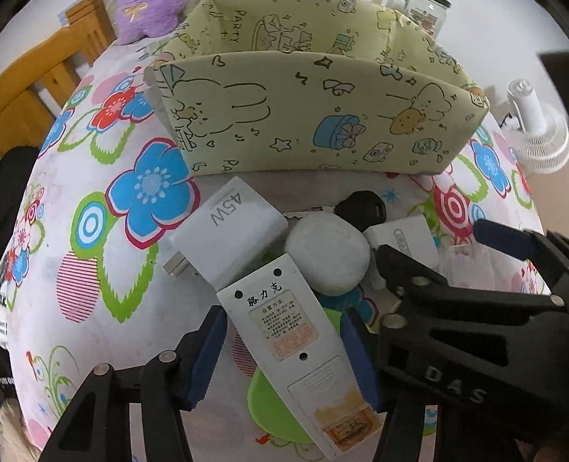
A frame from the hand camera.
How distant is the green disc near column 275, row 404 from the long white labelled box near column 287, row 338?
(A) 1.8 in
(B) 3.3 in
A
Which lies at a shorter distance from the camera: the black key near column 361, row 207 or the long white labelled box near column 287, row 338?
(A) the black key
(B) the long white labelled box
B
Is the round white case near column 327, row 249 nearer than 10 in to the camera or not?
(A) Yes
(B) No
A
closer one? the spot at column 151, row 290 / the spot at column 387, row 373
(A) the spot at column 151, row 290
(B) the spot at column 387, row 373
B
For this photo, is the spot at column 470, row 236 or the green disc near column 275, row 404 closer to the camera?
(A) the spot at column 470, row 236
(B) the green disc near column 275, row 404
B
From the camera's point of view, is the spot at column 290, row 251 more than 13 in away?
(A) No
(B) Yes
A
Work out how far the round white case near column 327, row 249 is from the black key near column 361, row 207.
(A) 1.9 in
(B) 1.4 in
A
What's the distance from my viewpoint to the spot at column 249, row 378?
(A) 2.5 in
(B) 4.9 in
B
